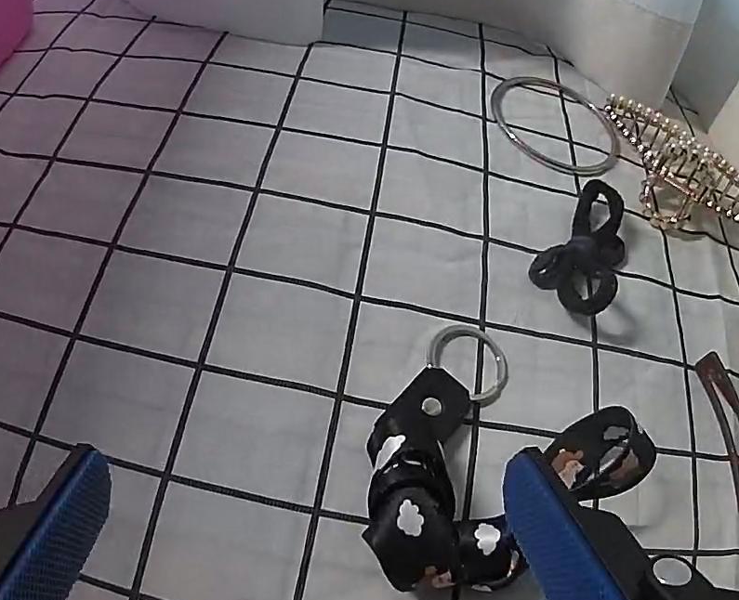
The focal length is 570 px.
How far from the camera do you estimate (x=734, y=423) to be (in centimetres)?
20.3

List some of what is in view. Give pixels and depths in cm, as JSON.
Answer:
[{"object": "checked worktop", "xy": [214, 254], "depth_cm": 20.4}]

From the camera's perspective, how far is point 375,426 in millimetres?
173

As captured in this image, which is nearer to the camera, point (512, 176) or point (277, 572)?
point (277, 572)

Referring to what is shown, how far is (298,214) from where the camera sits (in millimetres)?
220

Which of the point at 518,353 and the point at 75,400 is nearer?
the point at 75,400

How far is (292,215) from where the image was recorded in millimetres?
219

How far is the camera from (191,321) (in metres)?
0.189

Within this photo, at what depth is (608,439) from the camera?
160 millimetres

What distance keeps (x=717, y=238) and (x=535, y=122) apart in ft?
0.376

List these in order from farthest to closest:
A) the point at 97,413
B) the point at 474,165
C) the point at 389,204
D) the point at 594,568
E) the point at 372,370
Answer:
the point at 474,165
the point at 389,204
the point at 372,370
the point at 97,413
the point at 594,568

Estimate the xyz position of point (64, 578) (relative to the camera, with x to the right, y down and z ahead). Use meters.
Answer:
(-0.050, 0.048, 0.078)

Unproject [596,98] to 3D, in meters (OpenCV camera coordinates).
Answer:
(0.134, -0.116, 0.300)

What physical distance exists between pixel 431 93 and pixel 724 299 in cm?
17.7

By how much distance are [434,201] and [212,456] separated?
0.135 metres

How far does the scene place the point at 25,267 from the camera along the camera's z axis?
0.617 ft

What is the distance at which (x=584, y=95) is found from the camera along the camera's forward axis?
30.0 centimetres
